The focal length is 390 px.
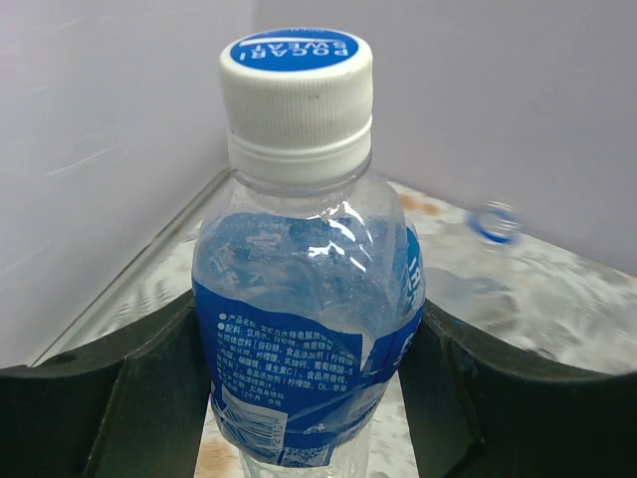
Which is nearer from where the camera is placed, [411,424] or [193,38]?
[411,424]

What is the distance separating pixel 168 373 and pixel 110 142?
0.346 metres

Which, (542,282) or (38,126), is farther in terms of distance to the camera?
(542,282)

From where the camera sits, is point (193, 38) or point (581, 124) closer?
point (193, 38)

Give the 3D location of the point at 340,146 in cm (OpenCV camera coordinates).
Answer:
(0.6, -1.9, 7.6)

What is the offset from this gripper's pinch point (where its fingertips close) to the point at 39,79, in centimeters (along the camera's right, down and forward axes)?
(-19.5, -13.6, 13.0)

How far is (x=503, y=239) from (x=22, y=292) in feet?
1.272

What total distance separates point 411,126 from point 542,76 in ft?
0.570

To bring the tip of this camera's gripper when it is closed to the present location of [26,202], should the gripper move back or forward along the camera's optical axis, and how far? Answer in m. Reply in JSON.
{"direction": "forward", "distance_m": 0.159}

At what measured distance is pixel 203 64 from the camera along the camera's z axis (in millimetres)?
471

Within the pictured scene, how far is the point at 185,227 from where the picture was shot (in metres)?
0.502

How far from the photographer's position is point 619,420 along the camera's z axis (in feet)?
0.137

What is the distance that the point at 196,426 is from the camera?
0.116 metres

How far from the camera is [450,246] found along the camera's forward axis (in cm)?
55.4

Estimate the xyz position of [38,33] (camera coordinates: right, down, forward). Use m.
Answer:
(-0.189, -0.145, 0.267)

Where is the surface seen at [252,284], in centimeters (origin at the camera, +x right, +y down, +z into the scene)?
(-1.4, 1.0, 9.3)

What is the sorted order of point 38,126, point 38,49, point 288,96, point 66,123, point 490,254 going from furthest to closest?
point 66,123 → point 38,126 → point 38,49 → point 490,254 → point 288,96

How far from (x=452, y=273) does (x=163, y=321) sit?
46.6 cm

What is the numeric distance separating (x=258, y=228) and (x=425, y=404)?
0.063m

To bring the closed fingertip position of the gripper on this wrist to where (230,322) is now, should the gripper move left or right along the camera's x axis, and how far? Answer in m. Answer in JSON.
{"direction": "left", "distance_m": 0.019}

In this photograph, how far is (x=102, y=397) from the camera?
65mm

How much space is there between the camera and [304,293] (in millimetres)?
90

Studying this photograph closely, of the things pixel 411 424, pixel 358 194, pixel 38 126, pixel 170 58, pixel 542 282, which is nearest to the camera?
pixel 358 194

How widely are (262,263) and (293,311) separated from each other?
1.3cm

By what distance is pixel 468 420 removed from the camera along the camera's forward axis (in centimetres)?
7.4

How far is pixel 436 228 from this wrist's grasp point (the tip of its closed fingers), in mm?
466

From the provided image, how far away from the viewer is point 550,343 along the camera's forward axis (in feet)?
1.536
